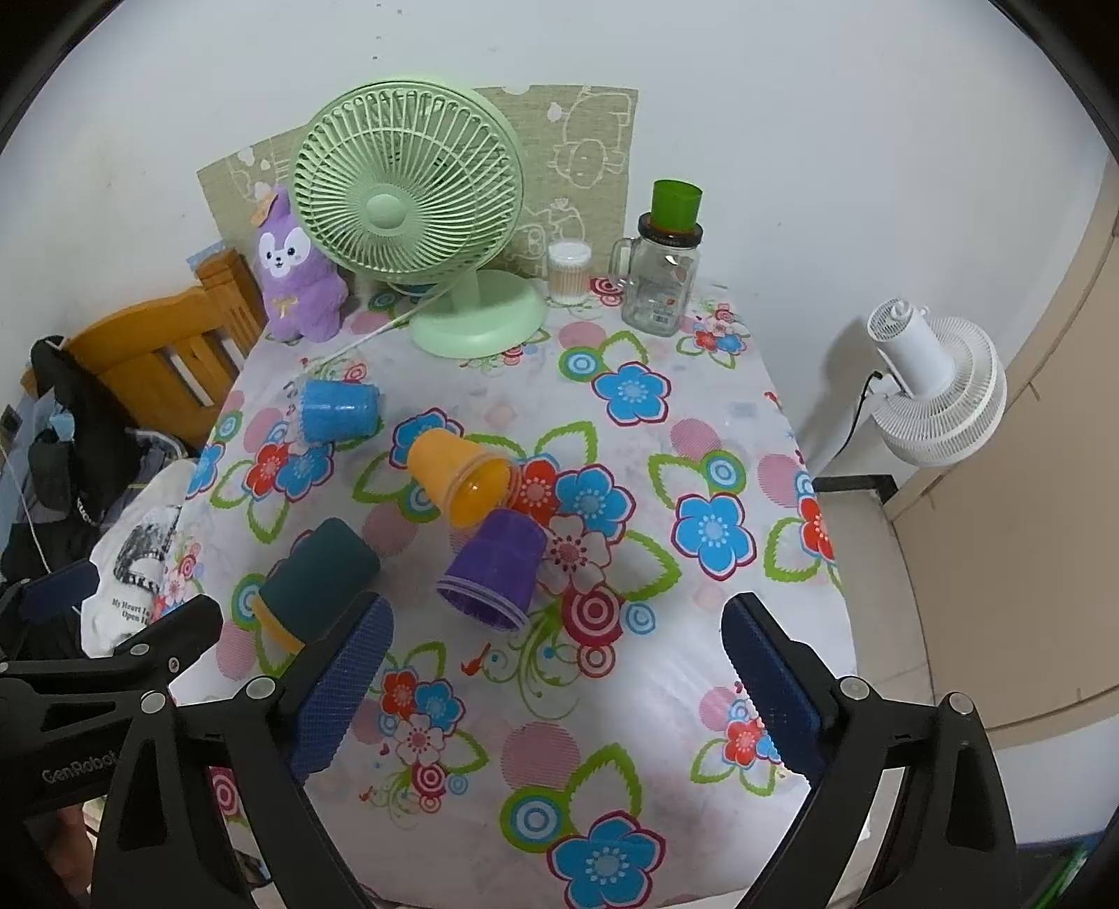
The purple cup at <496, 567> measures 2.3 inches across.
The orange cup at <459, 476> has a depth from the camera of 12.3 inches.
The 3D distance between the purple cup at <496, 567> and the blue cup at <338, 411> comes to 9.3 inches.
